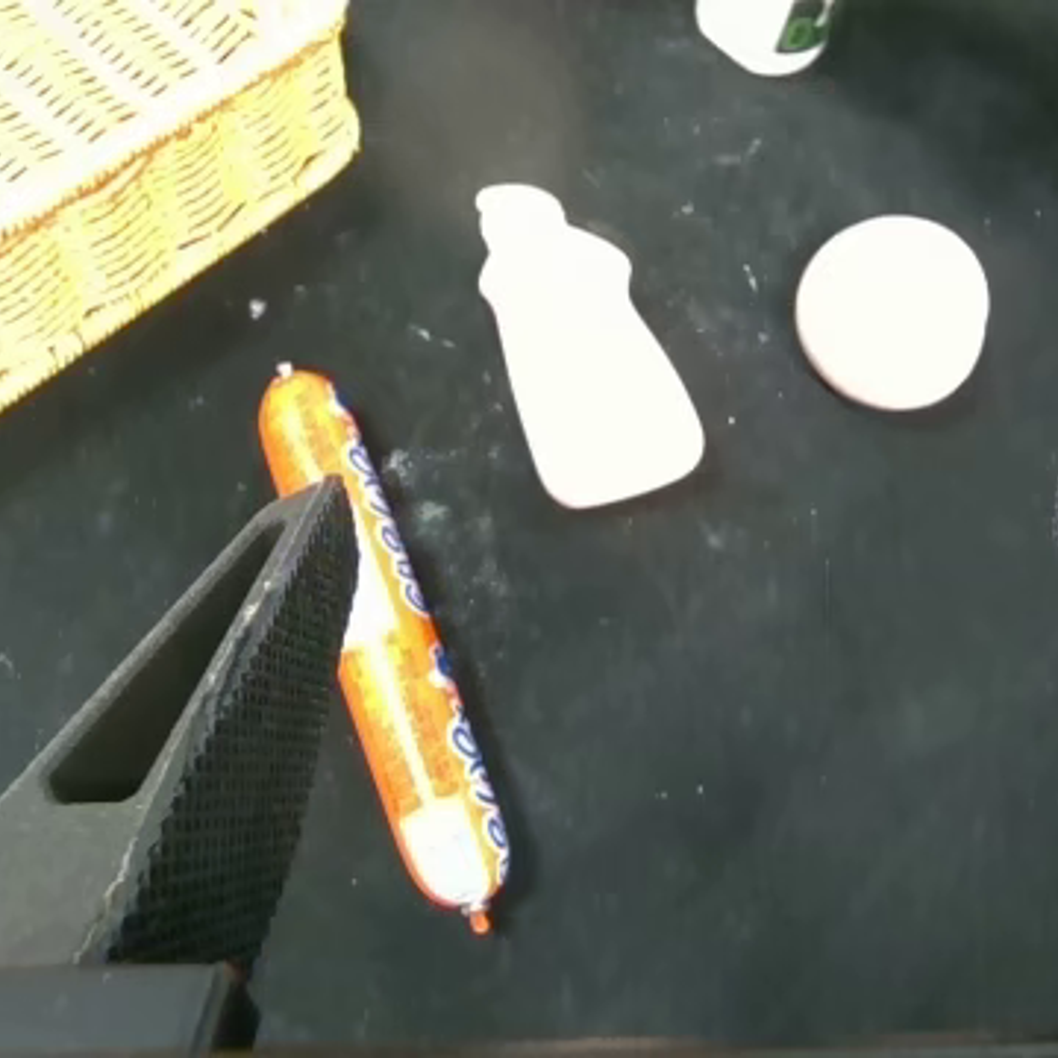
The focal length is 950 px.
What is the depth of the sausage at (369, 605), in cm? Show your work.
True size ≈ 17.5 cm
Edges: (286, 367), (484, 933)
Apparent size = √((484 - 286)² + (933 - 367)²) = 600 px
Depth = focal length · true size / apparent size = 950 · 17.5 / 600 = 27.7 cm
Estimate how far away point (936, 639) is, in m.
0.318
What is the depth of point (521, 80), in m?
0.375
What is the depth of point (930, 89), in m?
0.411
